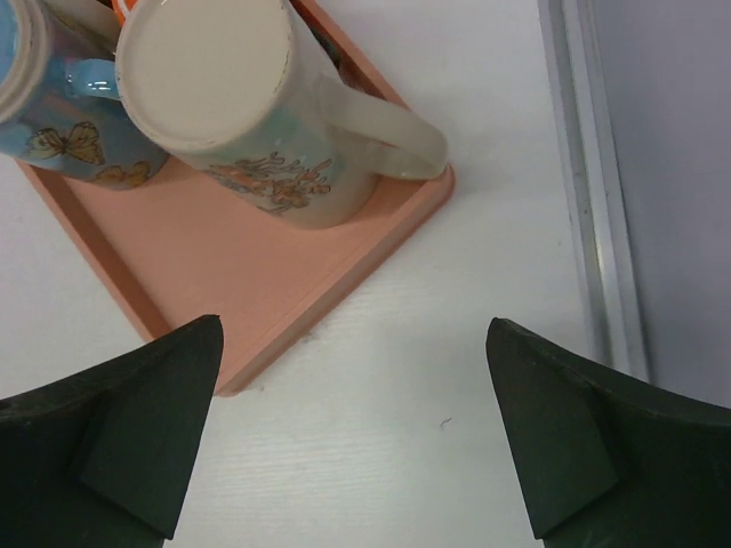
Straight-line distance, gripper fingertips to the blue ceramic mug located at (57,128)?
Approximately 20.6cm.
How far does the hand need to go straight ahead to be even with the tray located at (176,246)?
Approximately 13.7cm.
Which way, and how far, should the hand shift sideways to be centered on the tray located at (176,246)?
12.9cm left.
